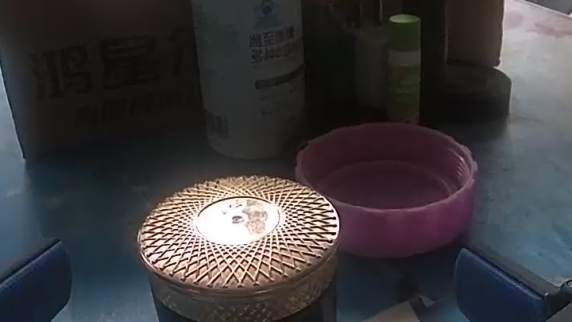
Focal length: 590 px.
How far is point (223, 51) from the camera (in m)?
0.269
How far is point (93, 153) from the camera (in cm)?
33.1
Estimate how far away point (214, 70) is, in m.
0.276
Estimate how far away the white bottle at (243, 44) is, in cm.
28.1
